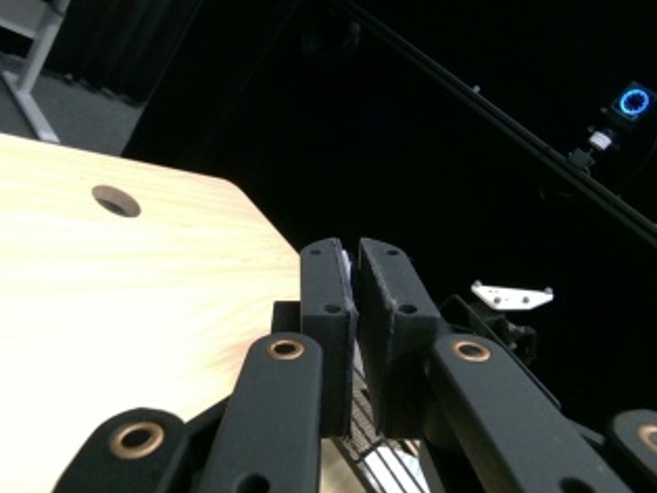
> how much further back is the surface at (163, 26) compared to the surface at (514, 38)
about 1.06 meters
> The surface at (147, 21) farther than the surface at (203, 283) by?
about 1.79 meters
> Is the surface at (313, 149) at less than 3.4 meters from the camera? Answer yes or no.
yes
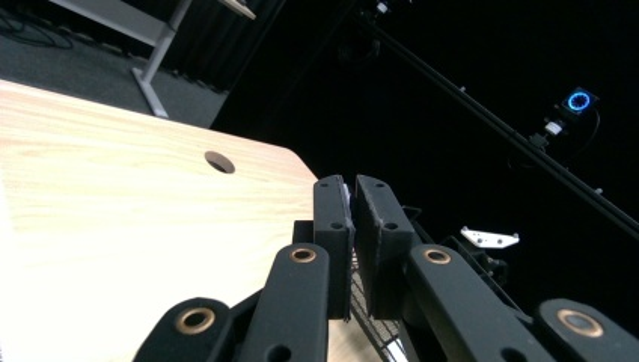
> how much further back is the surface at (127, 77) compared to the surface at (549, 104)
about 0.82 meters
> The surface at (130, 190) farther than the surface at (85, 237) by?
about 0.07 meters
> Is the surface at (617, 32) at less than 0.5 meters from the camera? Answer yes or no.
no
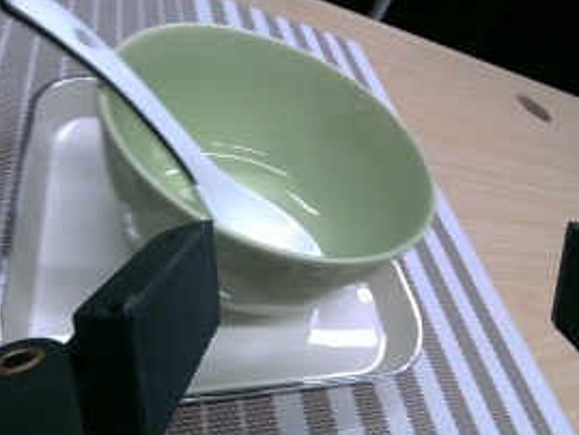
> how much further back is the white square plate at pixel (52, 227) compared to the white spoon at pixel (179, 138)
about 0.03 meters
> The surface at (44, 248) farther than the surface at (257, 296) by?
about 0.03 meters
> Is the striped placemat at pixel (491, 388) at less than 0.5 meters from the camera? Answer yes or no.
yes
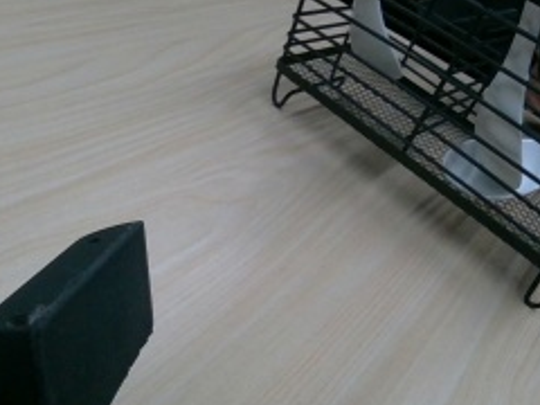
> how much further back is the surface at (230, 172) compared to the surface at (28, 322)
about 0.20 meters
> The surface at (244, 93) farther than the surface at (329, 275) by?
about 0.10 meters
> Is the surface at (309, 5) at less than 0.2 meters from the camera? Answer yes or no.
no
